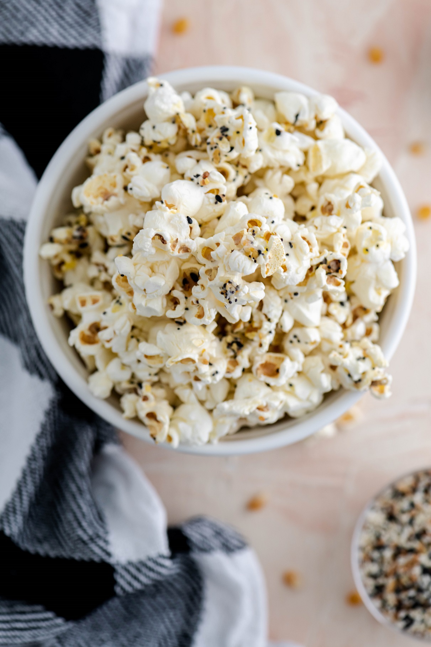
Measured side to side, is the seasoned popcorn piece at pixel (187, 353) larger than 1.7 inches? (yes/no)
no
What does the white ceramic bowl at pixel (59, 205) measure across? Round it.
6 inches
What distance separates the seasoned popcorn piece at pixel (187, 353) from the white ceramic bowl at pixel (59, 205)? Round it.
4 inches
What is the distance between the camera and the seasoned popcorn piece at pixel (187, 353)? Round it.
13 inches
Estimate the camera's range to the white ceramic bowl at pixel (59, 205). Round it.
15 inches
